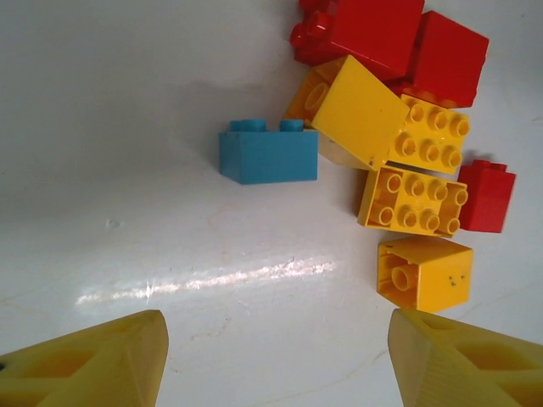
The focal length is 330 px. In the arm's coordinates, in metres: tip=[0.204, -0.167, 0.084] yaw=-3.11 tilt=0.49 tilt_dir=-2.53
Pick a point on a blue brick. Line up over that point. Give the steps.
Blue brick: at (257, 154)
Spot straight below the gripper: (216, 253)
Error right in the image ≈ 0.009 m
Error up in the image ≈ 0.046 m
Image right, in the arm's axes = (cos(yaw), sin(yaw)) = (cos(-3.11), sin(-3.11)) = (-1.000, -0.032)
Image up, in the arm's axes = (-sin(yaw), cos(yaw)) = (0.032, -1.000)
Move = error right · image right + error up · image up = 0.009 · (-1.000, -0.032) + 0.046 · (0.032, -1.000) = (-0.008, -0.046) m
Target = tip + move = (0.204, -0.167) + (-0.008, -0.046) = (0.196, -0.213) m
Distance to move = √((-0.008)² + (-0.046)²) = 0.047 m
Lined up already (within 0.02 m)? 0.047 ≥ 0.02, so no
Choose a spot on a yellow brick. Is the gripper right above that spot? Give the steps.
Yellow brick: at (340, 101)
Spot straight below the gripper: (216, 253)
Error right in the image ≈ 0.044 m
Error up in the image ≈ 0.066 m
Image right, in the arm's axes = (cos(yaw), sin(yaw)) = (cos(-3.11), sin(-3.11)) = (-1.000, -0.032)
Image up, in the arm's axes = (-sin(yaw), cos(yaw)) = (0.032, -1.000)
Move = error right · image right + error up · image up = 0.044 · (-1.000, -0.032) + 0.066 · (0.032, -1.000) = (-0.042, -0.067) m
Target = tip + move = (0.204, -0.167) + (-0.042, -0.067) = (0.162, -0.234) m
Distance to move = √((-0.042)² + (-0.067)²) = 0.079 m
Lined up (within 0.02 m)? 0.079 ≥ 0.02, so no
